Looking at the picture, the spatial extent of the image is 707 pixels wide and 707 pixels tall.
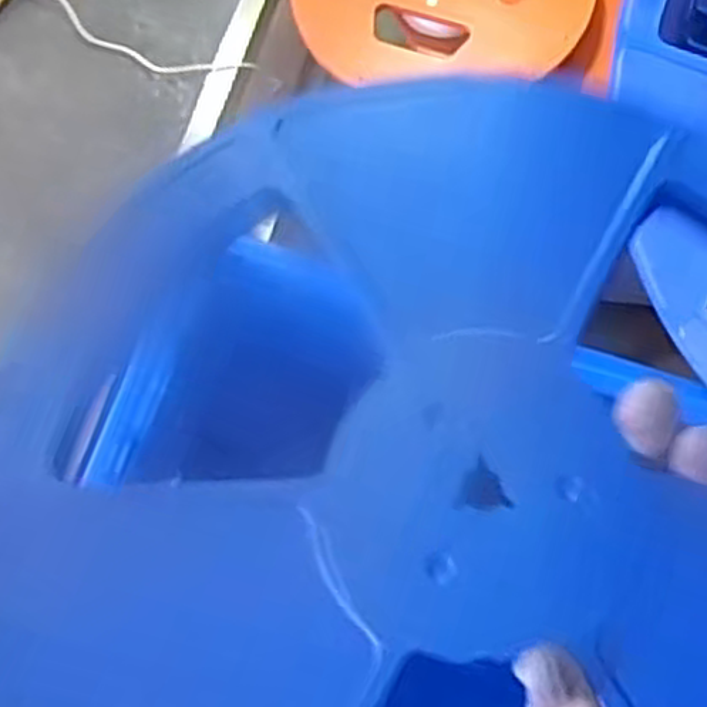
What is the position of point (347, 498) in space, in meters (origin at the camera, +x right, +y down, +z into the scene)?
(-0.001, 0.045, 0.316)

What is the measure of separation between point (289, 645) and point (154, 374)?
9.9 centimetres

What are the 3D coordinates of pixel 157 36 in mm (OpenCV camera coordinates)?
(-195, -317, 988)

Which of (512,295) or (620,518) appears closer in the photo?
(620,518)

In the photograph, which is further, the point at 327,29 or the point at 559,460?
the point at 327,29

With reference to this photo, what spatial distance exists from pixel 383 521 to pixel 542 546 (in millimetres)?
50

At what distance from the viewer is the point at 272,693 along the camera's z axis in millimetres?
299

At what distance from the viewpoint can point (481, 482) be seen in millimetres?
315

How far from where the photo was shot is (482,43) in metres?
0.847

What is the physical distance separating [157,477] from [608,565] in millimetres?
142

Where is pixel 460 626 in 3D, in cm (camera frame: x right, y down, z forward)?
(3.2, 8.0, 29.8)

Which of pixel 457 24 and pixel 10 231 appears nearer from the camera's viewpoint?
pixel 457 24

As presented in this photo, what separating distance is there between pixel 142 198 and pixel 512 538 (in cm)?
17.6

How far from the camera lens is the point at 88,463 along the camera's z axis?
0.328m

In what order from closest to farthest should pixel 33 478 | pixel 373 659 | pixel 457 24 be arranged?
pixel 373 659
pixel 33 478
pixel 457 24

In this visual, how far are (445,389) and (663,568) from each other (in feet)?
0.292

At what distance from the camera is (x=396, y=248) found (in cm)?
34.7

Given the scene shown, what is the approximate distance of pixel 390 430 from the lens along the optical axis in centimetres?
32.5

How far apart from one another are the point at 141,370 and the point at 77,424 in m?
0.026

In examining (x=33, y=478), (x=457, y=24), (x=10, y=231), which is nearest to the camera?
(x=33, y=478)

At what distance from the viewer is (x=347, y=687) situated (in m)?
0.294

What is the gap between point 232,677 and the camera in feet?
0.996

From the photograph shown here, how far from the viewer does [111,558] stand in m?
0.317
